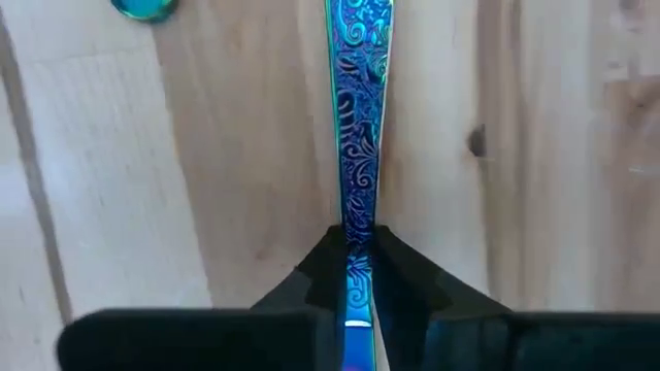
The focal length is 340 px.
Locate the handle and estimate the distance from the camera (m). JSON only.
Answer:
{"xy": [355, 155], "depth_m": 0.093}

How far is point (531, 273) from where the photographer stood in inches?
4.32

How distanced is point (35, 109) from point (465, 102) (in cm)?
13.1

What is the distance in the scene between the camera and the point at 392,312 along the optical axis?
83 millimetres

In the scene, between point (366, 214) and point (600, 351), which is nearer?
point (600, 351)

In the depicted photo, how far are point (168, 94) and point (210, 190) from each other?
0.031 m

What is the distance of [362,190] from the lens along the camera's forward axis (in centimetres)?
9.5

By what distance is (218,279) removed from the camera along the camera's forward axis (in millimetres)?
112

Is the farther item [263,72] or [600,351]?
[263,72]

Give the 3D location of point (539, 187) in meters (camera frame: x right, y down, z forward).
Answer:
(0.066, 0.001, 0.104)

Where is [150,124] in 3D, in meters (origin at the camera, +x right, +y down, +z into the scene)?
(-0.055, -0.019, 0.102)

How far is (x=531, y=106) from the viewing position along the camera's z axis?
99 millimetres

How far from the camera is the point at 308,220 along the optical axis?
10.7cm

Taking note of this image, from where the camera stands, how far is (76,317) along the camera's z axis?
11.6 centimetres

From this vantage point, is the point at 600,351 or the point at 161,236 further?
the point at 161,236

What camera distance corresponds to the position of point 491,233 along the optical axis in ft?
0.352

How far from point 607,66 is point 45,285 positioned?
192mm

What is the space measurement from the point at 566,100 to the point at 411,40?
49 mm
